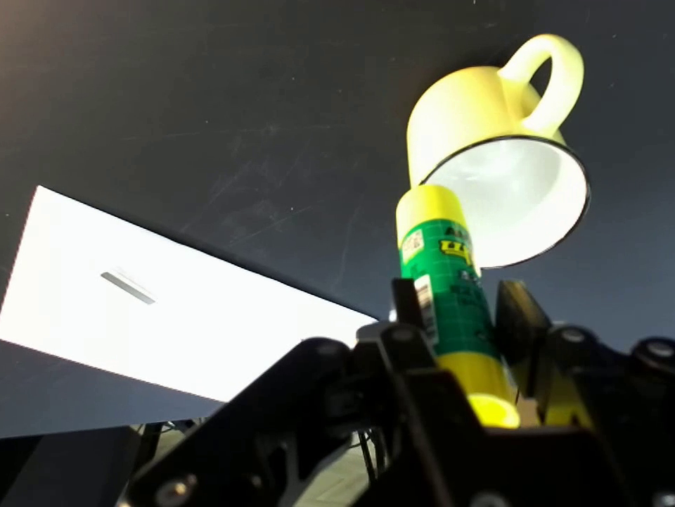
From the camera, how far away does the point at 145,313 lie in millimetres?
486

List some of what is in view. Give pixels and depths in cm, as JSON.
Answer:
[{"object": "yellow cup", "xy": [460, 117], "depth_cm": 27.0}, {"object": "paper glue", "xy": [446, 282], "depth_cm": 16.8}]

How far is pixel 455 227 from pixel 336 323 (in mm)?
314

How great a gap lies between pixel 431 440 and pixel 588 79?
30.3 cm

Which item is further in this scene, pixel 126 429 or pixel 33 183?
pixel 126 429

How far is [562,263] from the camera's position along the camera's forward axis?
43.4 cm

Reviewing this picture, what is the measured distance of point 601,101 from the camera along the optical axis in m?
0.323

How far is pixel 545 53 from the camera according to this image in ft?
0.842

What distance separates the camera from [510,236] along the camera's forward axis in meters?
0.298

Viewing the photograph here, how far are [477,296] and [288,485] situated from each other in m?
0.093

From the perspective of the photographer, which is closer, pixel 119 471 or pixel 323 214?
pixel 323 214

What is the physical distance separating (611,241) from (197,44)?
13.51 inches

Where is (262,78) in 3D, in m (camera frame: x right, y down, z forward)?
(-0.045, -0.107, 0.319)

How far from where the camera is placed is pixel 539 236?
0.290m

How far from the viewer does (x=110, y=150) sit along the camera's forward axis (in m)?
0.359

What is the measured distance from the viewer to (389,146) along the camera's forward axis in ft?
1.152

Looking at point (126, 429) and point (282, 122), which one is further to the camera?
point (126, 429)

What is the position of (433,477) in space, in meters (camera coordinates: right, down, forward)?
(0.014, 0.033, 0.075)
